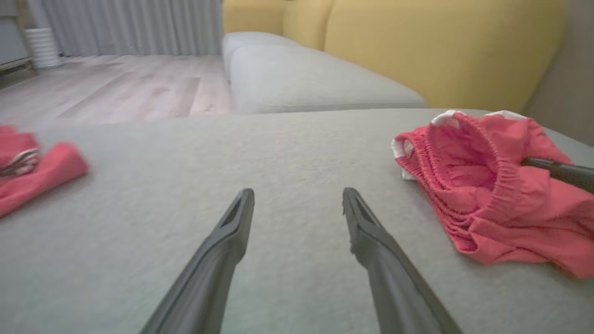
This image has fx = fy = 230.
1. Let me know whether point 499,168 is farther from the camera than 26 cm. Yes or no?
no
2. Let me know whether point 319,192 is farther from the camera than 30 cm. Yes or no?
no
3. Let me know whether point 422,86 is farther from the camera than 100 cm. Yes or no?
no
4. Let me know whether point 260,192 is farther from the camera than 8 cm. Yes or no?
yes
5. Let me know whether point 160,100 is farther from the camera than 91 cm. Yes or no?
yes
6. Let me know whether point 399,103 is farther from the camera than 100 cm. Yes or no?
no
